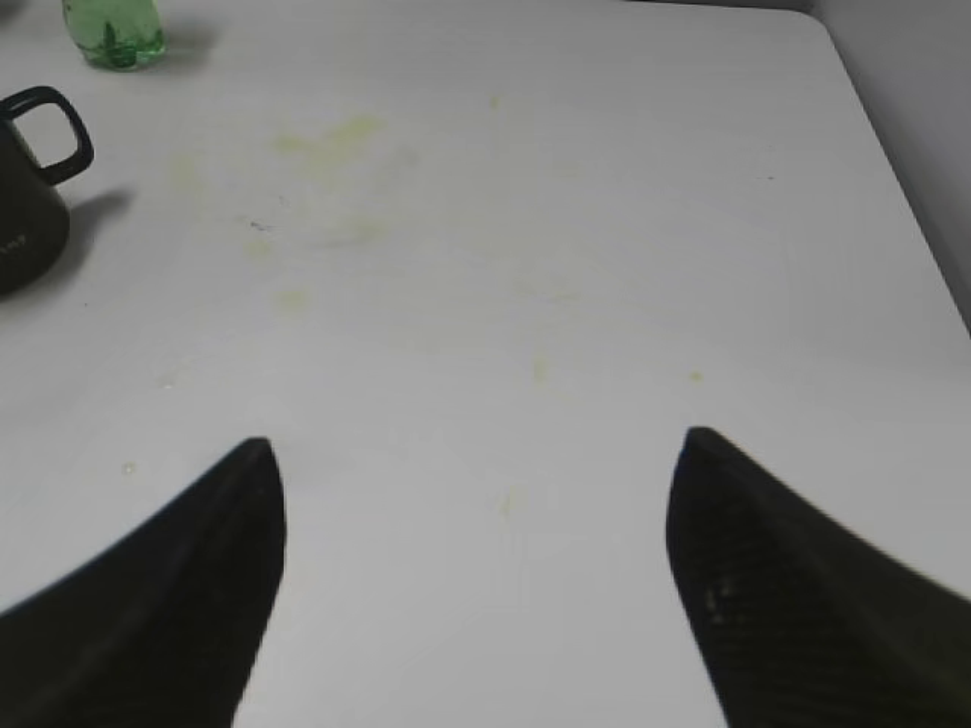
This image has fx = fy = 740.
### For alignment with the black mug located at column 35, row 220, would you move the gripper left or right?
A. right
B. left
B

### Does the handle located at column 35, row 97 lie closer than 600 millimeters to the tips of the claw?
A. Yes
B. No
A

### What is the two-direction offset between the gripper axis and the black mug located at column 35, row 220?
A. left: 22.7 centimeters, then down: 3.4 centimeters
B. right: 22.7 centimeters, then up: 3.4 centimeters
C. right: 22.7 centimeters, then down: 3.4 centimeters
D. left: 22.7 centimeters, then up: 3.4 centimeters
A

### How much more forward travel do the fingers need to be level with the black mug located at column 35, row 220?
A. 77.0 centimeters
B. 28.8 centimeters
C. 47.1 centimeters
B

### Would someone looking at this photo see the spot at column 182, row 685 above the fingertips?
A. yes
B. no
B

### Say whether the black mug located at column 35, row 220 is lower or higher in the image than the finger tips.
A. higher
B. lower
A

